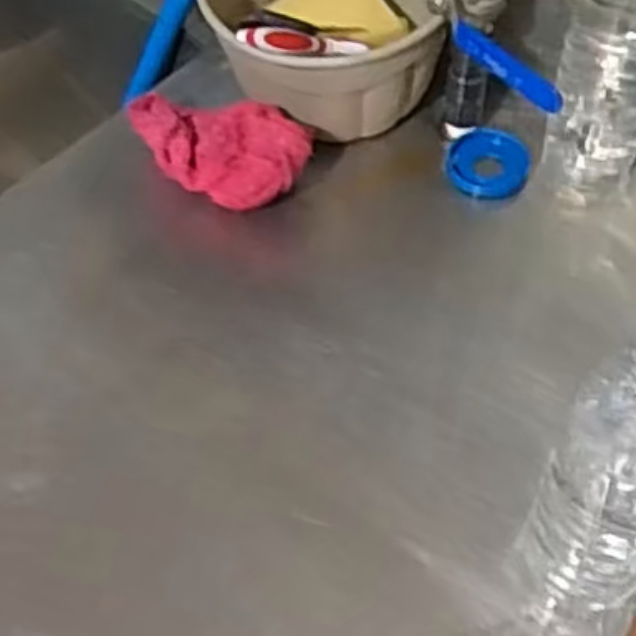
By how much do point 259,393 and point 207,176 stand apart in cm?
15.4

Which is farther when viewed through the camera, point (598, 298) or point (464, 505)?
point (598, 298)

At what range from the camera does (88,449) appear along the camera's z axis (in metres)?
0.624

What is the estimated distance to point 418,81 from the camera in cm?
70.1

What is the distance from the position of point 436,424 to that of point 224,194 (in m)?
0.204

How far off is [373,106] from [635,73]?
169 millimetres

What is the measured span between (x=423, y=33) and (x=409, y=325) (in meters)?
0.190

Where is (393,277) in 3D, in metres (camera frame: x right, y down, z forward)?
(0.050, -0.027, 0.690)

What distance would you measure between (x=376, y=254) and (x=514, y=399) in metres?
0.134

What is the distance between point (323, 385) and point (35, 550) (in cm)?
18.9

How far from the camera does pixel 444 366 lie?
0.654 metres

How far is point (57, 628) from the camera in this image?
560 mm

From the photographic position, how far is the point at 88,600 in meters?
0.571

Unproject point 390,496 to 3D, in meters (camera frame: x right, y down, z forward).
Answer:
(0.041, 0.100, 0.604)

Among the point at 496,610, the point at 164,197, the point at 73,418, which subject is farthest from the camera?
the point at 164,197

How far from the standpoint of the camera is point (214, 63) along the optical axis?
2.479 ft

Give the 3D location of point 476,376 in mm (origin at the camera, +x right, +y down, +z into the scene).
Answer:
(98, 36, 651)

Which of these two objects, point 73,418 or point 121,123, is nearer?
point 73,418

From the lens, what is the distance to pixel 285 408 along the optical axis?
62.6 centimetres

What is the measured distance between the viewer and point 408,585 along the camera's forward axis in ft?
1.869

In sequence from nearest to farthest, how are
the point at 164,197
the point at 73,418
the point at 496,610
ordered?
1. the point at 496,610
2. the point at 73,418
3. the point at 164,197

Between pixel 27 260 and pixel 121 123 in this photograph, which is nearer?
pixel 27 260

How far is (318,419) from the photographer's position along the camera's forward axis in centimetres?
62.5
